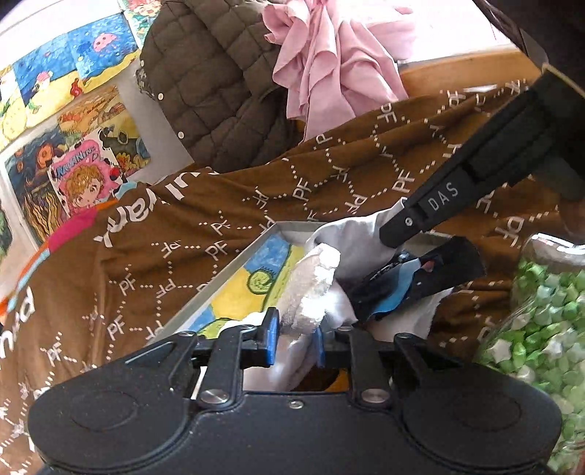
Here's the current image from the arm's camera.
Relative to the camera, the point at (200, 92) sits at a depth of 0.589 m.
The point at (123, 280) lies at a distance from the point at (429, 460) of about 0.451 m.
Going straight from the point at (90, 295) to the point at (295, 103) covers 0.511 m.
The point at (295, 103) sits 0.483 m from the camera.
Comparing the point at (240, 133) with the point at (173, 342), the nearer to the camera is the point at (173, 342).
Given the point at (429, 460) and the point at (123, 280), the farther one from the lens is the point at (123, 280).
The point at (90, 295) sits 0.347 m from the camera.
